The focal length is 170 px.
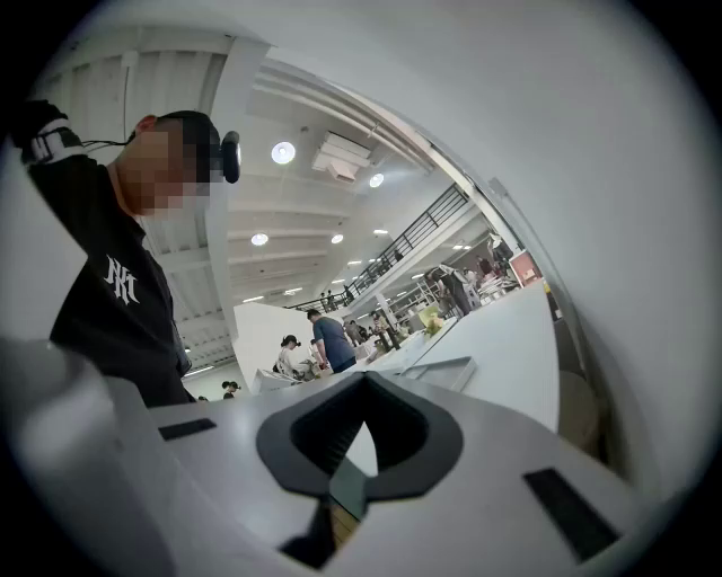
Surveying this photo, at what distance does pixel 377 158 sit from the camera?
3856mm

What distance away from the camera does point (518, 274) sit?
2.52 meters

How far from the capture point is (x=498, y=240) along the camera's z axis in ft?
10.20

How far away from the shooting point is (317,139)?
292.3 cm

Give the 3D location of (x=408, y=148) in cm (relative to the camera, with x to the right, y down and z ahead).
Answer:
(112.1, -358.8, 359.6)

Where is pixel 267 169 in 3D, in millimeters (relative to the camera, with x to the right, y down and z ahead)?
(-2103, -2565, 2972)

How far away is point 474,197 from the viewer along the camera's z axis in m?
3.37

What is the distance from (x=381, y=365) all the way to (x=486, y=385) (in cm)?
77.0

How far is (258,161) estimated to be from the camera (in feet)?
8.96

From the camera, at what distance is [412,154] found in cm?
382.6

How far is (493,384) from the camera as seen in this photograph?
332 millimetres

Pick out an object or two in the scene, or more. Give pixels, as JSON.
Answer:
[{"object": "tray", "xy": [448, 371]}]
